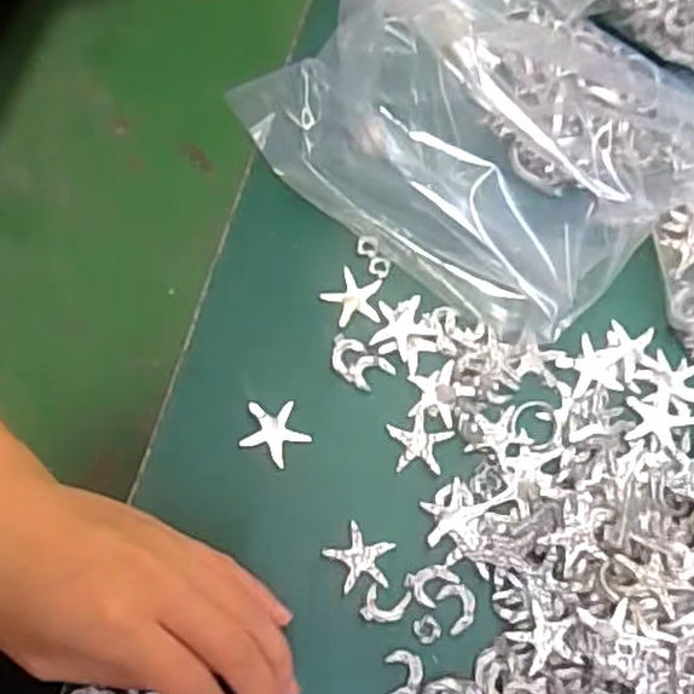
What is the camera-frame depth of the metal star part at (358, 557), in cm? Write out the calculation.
Opposite edges: (322, 550), (392, 550)
Real span across the view: about 2.9 cm
Span in pixels = 392 - 322 = 70 px
Focal length: about 820 px
Depth = focal length * real span / span in pixels = 820 * 2.9 / 70 = 34.0 cm
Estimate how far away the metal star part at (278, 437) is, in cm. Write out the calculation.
Opposite edges: (238, 441), (312, 441)
Real span across the view: about 3.2 cm
Span in pixels = 312 - 238 = 74 px
Depth = focal length * real span / span in pixels = 820 * 3.2 / 74 = 35.5 cm
